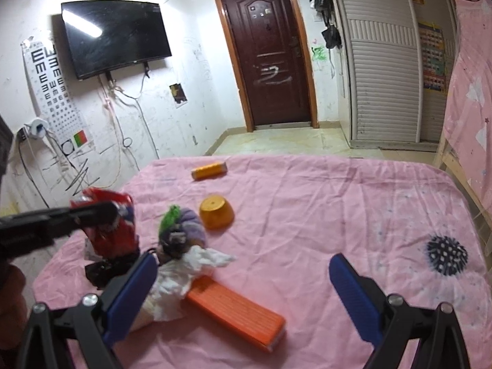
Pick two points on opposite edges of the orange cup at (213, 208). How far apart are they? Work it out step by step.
Real span ≈ 4.4 cm
Opposite edges: (207, 196), (224, 229)
Span in the image = √((224 - 207)² + (229 - 196)²) = 37 px
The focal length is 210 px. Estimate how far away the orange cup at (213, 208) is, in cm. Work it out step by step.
Distance from the camera = focal length · real span / span in the image = 210 · 4.4 / 37 = 25.0 cm
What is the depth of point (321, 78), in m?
1.978
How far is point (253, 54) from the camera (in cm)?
206.9
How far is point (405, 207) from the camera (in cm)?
18.8
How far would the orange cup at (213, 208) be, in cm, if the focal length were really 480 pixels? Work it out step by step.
Distance from the camera = focal length · real span / span in the image = 480 · 4.4 / 37 = 57.1 cm
